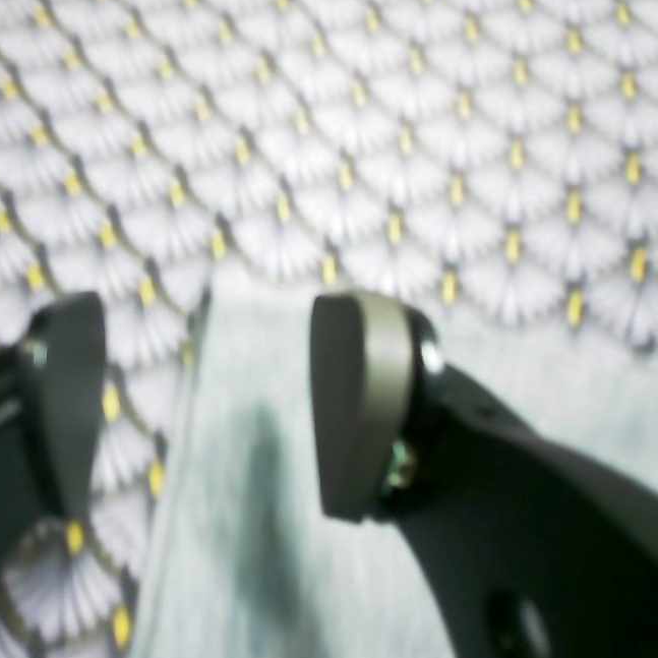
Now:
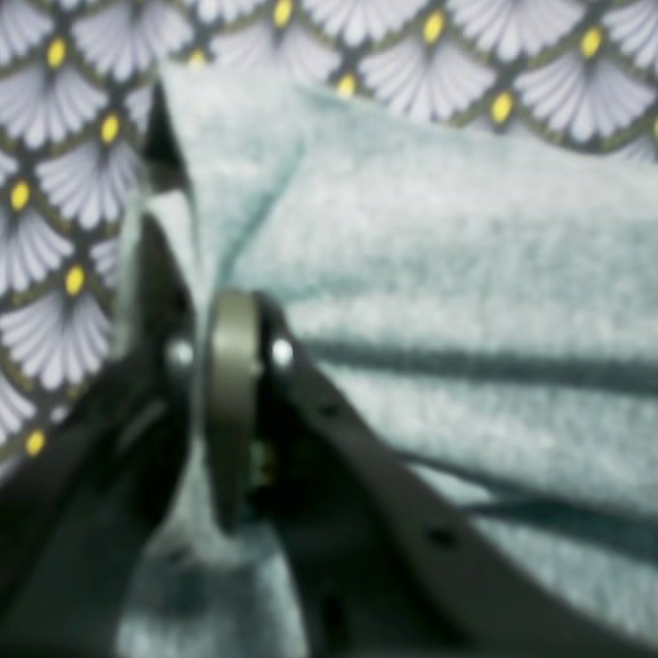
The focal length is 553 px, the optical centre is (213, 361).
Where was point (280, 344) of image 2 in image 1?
moved
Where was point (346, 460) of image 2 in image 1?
on the gripper
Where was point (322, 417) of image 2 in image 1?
on the gripper
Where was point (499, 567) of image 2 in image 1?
on the gripper
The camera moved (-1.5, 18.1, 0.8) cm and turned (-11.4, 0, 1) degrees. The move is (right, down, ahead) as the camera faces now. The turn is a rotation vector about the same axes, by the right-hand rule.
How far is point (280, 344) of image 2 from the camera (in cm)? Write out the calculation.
Match in image 1: it moved, so can't triangulate
Estimated depth ≈ 10.0 cm
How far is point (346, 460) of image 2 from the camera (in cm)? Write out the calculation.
Match in image 1: it moves with the camera, so can't triangulate
Estimated depth ≈ 7.7 cm
